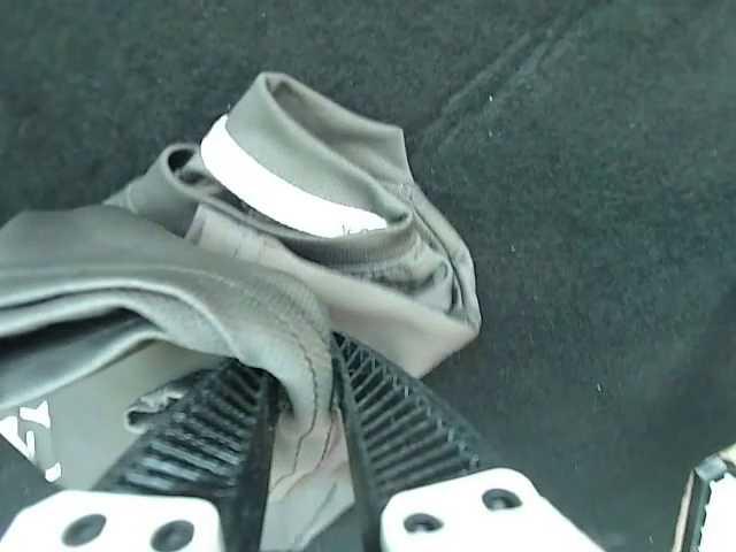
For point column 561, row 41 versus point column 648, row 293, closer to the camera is point column 561, row 41.
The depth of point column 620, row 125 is 176 mm.
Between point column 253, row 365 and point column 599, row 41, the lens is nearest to point column 253, row 365.
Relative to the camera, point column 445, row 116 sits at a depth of 171 mm.
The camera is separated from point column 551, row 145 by 175 mm.
